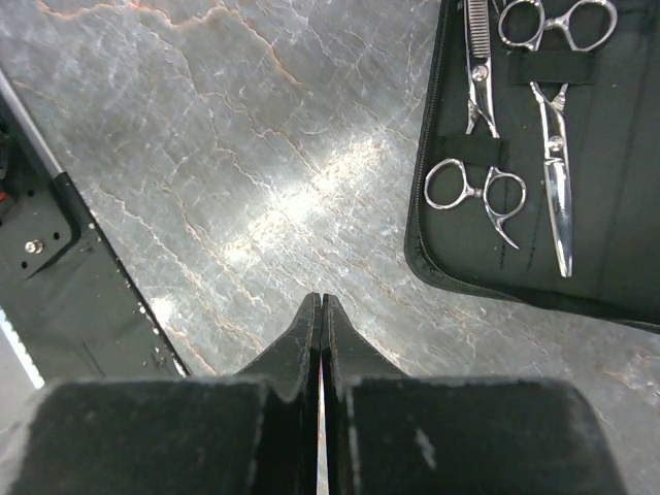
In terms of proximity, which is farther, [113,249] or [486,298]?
[113,249]

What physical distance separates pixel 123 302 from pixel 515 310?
273 millimetres

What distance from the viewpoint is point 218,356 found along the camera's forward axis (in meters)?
0.287

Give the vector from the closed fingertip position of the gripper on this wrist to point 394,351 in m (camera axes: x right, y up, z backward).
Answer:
(0.044, -0.044, -0.106)

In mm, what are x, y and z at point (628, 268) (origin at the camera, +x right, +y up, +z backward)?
(165, -11, -219)

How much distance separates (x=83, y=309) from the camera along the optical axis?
0.311 meters

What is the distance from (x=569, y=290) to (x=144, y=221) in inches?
11.13

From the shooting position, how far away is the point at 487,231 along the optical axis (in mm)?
235

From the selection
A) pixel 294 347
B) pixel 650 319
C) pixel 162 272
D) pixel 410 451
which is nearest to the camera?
pixel 410 451

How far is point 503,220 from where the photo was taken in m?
0.232

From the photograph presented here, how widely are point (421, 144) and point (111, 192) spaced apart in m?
0.226

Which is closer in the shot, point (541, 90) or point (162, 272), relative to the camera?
point (541, 90)

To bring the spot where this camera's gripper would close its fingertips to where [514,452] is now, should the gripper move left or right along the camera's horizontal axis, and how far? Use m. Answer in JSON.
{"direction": "right", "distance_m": 0.016}

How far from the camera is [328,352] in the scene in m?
0.094

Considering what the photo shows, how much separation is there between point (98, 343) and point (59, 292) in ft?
0.172

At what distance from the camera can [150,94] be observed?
28.5 cm

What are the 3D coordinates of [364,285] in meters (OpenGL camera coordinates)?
(0.023, -0.023, -0.257)

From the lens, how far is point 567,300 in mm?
224

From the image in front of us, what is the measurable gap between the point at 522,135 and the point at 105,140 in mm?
285

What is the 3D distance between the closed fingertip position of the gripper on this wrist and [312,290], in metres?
0.117

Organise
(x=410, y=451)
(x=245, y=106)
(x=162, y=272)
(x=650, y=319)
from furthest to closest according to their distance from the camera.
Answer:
(x=162, y=272) → (x=245, y=106) → (x=650, y=319) → (x=410, y=451)

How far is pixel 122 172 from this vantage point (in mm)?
296

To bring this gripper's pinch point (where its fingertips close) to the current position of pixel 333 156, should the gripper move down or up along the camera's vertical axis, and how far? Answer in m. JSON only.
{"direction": "up", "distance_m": 0.079}

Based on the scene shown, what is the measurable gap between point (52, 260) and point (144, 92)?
0.489ft

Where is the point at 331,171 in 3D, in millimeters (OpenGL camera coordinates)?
(2, 49, -257)

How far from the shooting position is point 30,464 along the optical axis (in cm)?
3.0

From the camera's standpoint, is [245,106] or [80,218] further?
[80,218]
